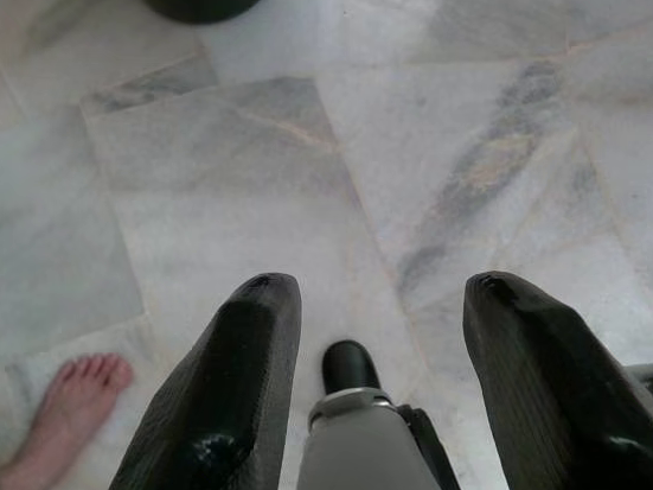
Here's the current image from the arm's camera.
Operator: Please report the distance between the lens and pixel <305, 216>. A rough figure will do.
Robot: 65 cm
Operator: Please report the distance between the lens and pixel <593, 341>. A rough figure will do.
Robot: 7 cm
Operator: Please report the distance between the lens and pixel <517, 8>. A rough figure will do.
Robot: 67 cm
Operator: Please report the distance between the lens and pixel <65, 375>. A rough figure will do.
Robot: 64 cm
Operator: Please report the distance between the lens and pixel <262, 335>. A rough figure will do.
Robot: 7 cm
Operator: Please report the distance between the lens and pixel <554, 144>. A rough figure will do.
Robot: 65 cm
